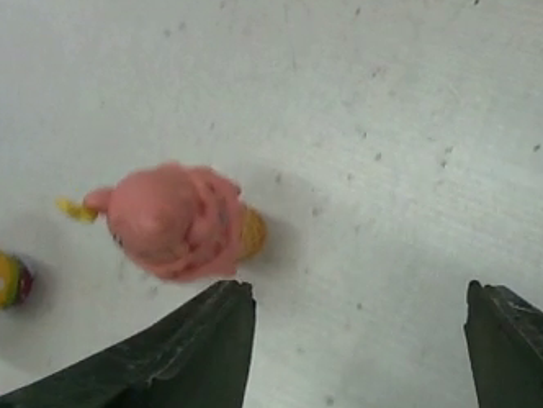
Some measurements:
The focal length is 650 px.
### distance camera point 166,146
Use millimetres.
269

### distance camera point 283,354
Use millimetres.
235

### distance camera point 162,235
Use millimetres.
183

